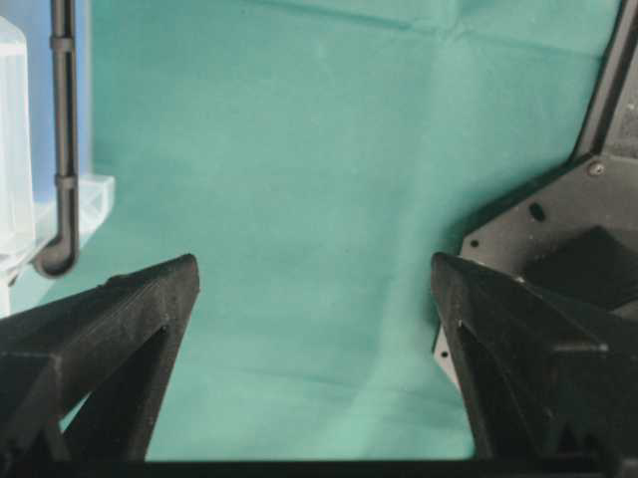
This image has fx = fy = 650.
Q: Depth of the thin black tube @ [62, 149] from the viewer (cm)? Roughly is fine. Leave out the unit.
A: 28
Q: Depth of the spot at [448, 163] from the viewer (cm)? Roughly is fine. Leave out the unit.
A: 38
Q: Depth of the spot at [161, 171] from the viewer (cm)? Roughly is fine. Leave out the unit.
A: 39
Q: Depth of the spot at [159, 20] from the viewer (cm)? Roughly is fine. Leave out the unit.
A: 36
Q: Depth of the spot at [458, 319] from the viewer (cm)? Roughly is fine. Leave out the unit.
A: 14
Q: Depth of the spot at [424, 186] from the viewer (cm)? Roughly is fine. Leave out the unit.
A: 39
